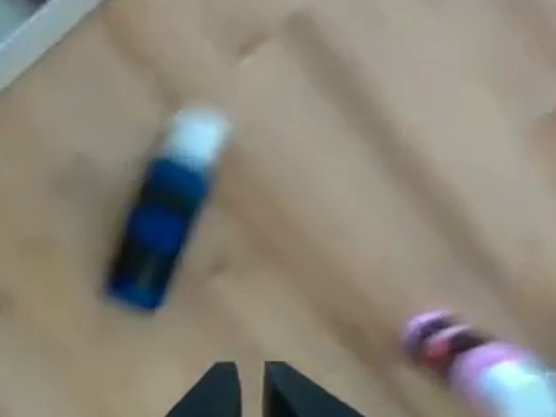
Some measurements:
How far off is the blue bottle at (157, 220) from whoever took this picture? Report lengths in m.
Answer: Approximately 0.272 m.
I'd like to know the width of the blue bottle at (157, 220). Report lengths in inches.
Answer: Approximately 1.2 in.
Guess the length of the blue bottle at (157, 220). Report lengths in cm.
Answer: Approximately 9.9 cm.
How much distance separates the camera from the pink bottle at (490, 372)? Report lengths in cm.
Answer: Approximately 24.0 cm.
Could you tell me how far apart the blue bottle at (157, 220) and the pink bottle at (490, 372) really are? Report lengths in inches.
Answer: Approximately 6.4 in.
